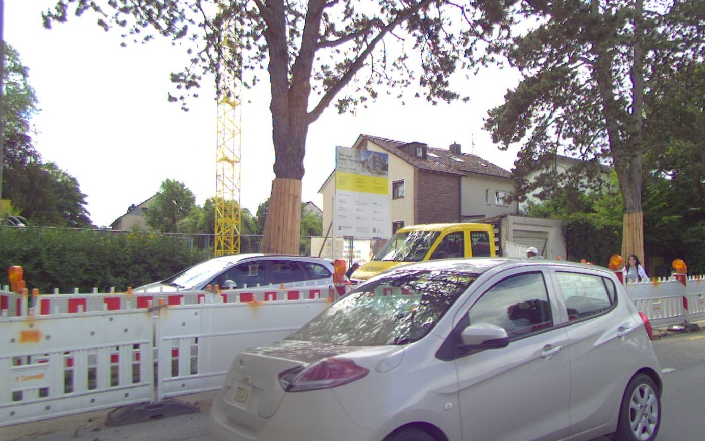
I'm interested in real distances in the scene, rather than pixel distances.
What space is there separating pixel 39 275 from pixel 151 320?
478 cm

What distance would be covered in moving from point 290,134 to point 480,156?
35.5 metres

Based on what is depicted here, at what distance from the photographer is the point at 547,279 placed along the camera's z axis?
12.6 ft

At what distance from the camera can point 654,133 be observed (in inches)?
987

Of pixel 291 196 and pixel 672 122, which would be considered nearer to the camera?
pixel 291 196

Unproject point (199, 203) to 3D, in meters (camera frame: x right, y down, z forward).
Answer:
(-18.35, -1.98, 59.60)

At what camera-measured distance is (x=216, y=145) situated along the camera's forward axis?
144ft

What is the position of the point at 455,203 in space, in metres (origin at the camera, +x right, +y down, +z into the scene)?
(7.27, -1.12, 35.91)

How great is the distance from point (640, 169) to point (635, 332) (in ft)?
84.1

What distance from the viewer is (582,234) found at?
1020 inches

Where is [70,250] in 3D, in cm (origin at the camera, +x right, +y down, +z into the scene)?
(-507, 51, 884)

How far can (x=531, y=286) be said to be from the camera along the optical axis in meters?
3.98

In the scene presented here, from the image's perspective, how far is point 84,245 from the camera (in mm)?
9520

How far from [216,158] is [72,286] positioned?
3637 centimetres

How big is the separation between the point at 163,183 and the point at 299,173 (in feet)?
196

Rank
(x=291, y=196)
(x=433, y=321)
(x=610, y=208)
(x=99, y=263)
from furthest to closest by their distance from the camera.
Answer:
(x=610, y=208)
(x=291, y=196)
(x=99, y=263)
(x=433, y=321)

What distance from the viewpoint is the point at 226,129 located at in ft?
142

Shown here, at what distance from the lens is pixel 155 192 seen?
2645 inches

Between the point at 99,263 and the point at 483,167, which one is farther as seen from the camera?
the point at 483,167

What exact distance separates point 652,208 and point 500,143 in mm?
10805

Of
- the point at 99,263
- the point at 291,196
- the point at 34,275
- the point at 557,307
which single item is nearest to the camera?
the point at 557,307

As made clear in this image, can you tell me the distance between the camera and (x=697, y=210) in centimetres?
3232

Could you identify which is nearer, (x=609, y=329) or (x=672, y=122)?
(x=609, y=329)
